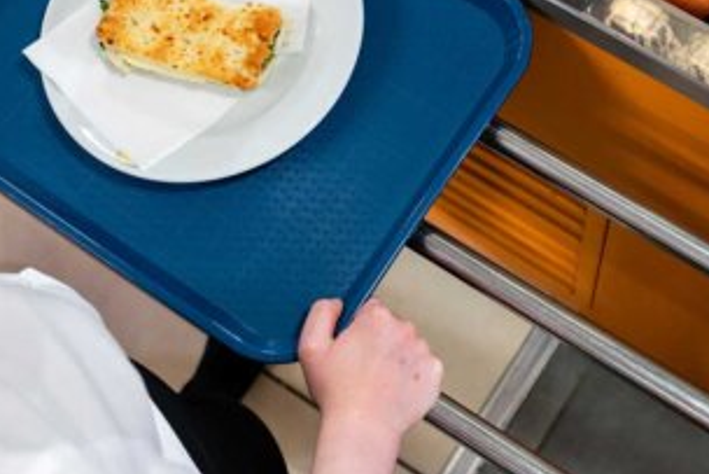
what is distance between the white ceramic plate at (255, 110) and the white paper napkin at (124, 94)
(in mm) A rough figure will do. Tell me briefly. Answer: Just about 92 mm.
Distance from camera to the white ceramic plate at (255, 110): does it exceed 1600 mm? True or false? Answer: false
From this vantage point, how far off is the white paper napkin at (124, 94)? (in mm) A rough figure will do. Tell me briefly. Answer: About 1088 mm from the camera.
